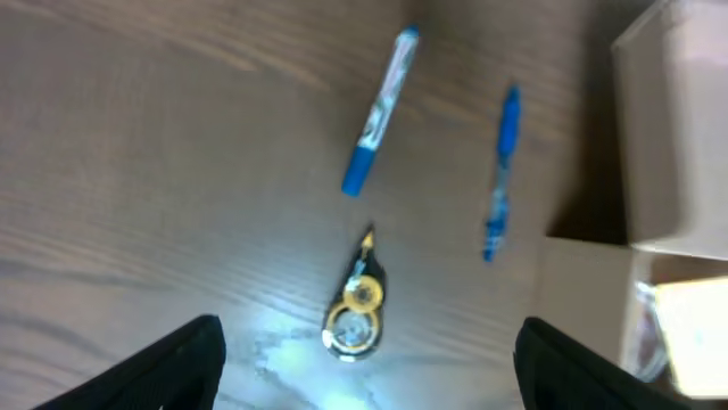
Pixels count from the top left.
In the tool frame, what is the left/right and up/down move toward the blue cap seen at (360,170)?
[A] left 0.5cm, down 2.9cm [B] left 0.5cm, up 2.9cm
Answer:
A
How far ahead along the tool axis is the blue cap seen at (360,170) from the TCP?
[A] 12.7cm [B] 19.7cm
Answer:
B
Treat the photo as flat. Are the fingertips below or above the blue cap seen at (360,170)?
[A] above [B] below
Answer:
B
